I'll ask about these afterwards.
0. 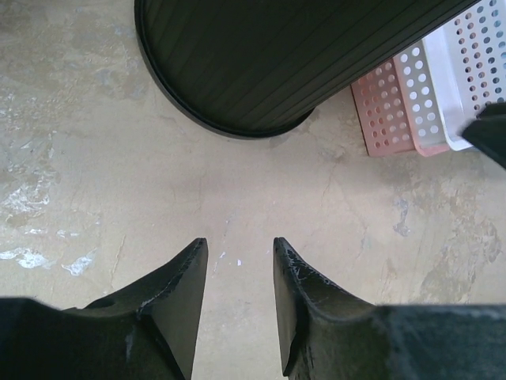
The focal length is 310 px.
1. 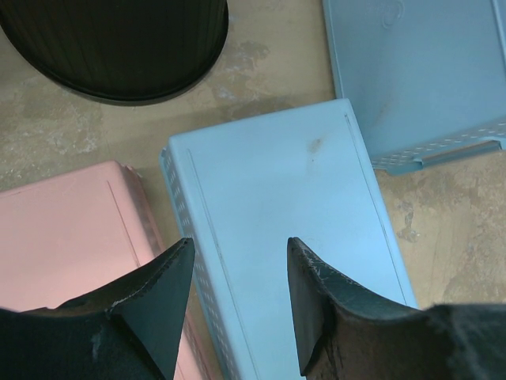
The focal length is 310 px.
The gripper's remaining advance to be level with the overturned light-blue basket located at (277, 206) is 98 millimeters.
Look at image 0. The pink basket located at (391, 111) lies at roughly 382 millimeters from the camera.
